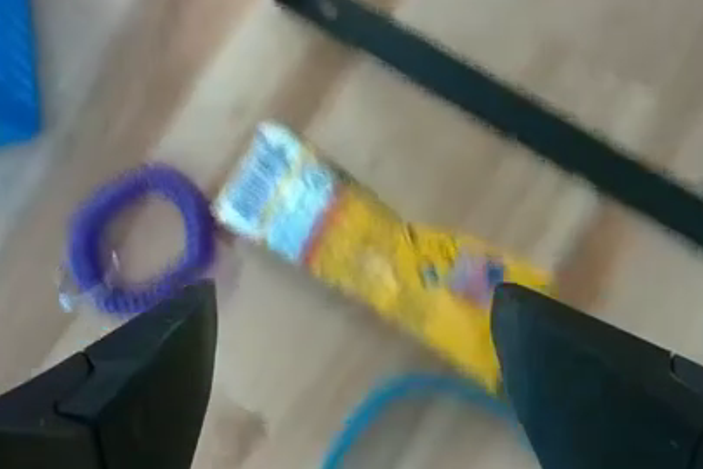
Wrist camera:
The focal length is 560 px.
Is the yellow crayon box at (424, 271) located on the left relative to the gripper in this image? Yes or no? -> No.
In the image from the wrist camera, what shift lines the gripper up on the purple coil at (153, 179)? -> 2.4 inches to the left and 0.0 inches up, then it's aligned.
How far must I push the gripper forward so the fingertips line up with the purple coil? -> That'd be 3.5 inches.
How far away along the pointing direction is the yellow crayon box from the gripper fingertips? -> 1.8 inches in the pointing direction.
